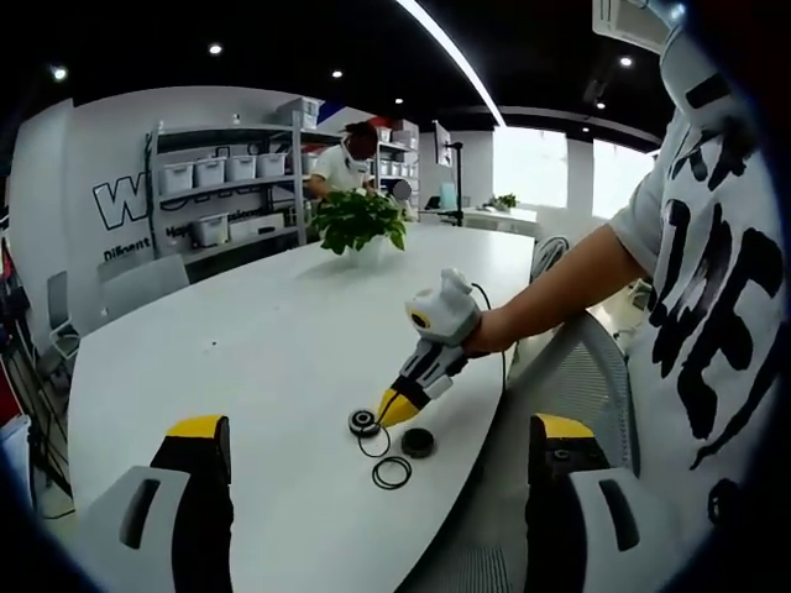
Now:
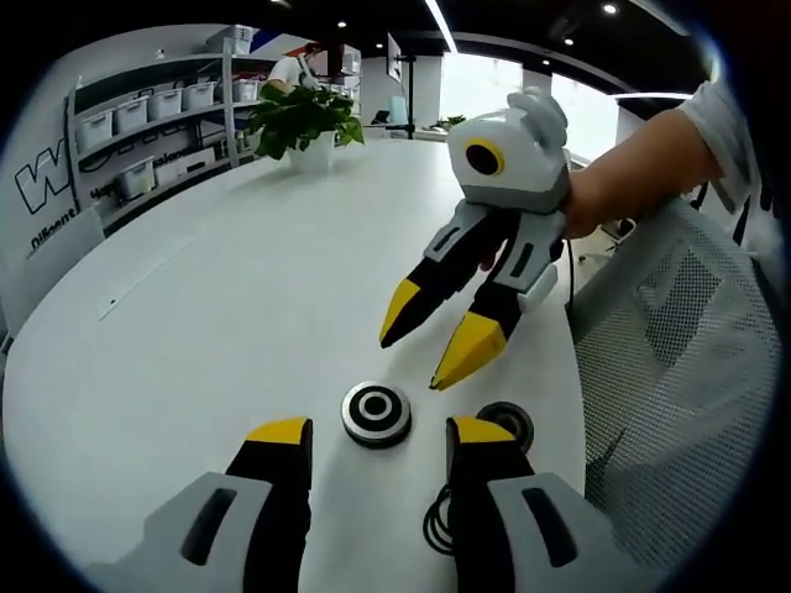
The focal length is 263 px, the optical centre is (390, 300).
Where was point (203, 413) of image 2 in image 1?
[282, 412]
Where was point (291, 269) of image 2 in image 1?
[339, 349]
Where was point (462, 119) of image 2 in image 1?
[512, 198]
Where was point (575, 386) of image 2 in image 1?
[481, 433]
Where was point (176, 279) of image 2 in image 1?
[265, 340]
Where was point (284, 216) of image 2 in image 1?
[340, 309]
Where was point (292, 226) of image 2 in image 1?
[344, 318]
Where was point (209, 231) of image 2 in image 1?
[286, 310]
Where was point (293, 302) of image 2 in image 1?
[338, 368]
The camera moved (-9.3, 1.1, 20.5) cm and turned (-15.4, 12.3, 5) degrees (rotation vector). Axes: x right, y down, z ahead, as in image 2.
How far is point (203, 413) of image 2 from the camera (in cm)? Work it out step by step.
Match in image 1: (282, 412)
Lens distortion: too large to triangulate
Depth by eye ≈ 14.8 cm
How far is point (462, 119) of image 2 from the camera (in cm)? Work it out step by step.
Match in image 1: (512, 198)
Lens distortion: too large to triangulate
Depth by eye ≈ 320.6 cm
